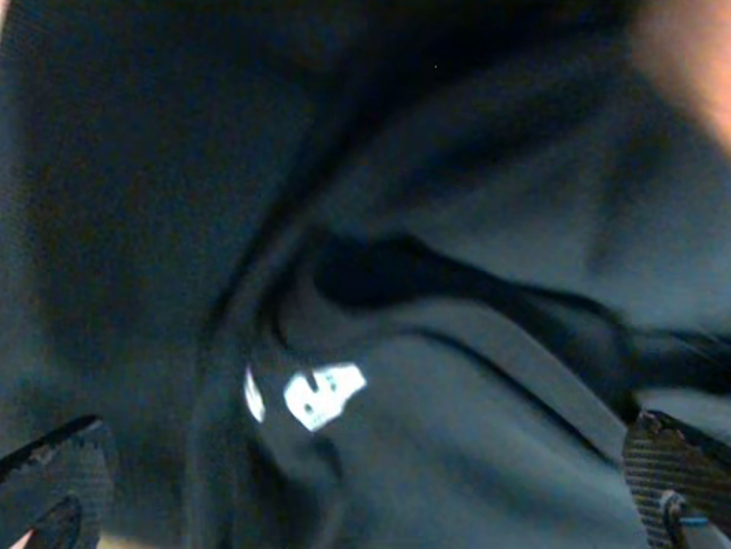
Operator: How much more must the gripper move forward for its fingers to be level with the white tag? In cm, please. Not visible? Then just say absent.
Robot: Approx. 4.2 centimeters.
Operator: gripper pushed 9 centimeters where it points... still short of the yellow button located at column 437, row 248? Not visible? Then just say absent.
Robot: absent
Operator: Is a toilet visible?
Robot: No.
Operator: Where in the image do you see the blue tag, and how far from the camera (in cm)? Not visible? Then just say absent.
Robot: absent
